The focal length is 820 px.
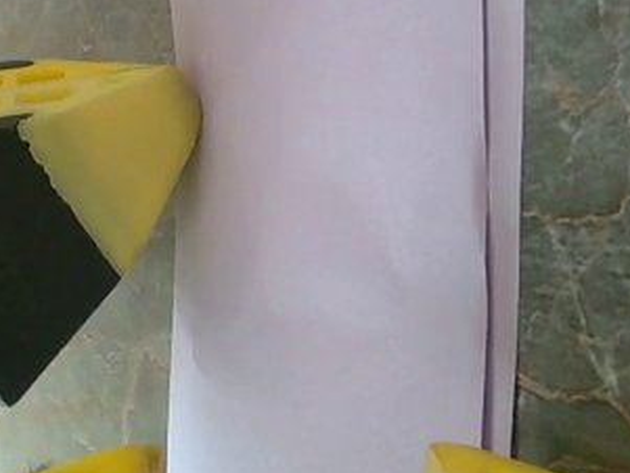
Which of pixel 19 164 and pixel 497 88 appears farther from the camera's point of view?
pixel 19 164

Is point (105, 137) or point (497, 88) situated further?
point (105, 137)

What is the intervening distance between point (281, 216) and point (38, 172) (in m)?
0.043

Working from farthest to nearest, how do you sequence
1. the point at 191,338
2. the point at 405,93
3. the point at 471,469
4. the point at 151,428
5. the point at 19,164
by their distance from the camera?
the point at 151,428
the point at 191,338
the point at 19,164
the point at 405,93
the point at 471,469

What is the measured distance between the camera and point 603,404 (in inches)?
3.48

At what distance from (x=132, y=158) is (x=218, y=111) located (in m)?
0.021

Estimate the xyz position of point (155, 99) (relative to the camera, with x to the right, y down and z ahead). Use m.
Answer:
(-0.031, -0.027, 0.157)

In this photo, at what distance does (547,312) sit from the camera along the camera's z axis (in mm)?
94

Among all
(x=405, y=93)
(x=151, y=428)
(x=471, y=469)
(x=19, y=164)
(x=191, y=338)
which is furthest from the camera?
(x=151, y=428)

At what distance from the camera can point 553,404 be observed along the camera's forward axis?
95mm

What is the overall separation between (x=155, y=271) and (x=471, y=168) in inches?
4.63

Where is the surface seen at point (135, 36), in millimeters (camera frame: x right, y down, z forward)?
(-45, -50, 200)

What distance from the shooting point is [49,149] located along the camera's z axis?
13.9 cm

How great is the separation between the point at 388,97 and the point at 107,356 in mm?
155

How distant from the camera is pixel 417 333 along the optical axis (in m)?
0.114

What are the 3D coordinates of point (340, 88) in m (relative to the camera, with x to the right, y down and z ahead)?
(0.004, -0.023, 0.125)

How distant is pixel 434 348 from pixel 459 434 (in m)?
0.011

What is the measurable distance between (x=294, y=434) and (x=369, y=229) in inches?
1.81

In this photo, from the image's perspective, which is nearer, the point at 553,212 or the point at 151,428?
the point at 553,212

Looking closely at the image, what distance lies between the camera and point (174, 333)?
19.4cm

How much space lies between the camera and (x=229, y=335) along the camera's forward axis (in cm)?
16.8

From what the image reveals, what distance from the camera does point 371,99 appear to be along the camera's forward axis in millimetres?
118

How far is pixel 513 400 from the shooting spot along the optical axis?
10.0 cm
